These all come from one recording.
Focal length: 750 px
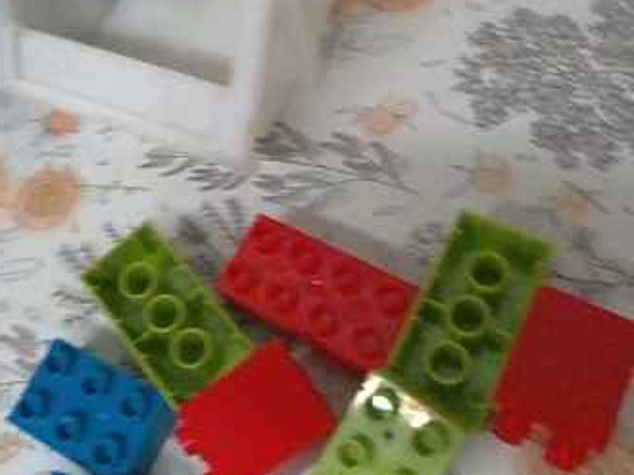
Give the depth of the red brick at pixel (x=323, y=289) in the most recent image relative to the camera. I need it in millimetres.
249
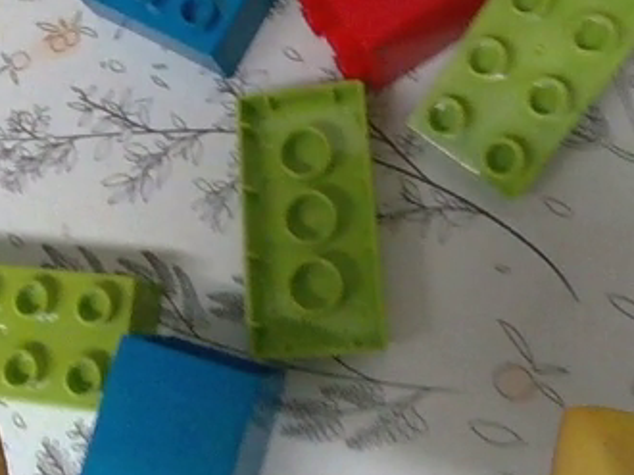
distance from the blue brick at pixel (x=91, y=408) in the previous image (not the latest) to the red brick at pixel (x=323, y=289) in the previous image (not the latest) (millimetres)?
85
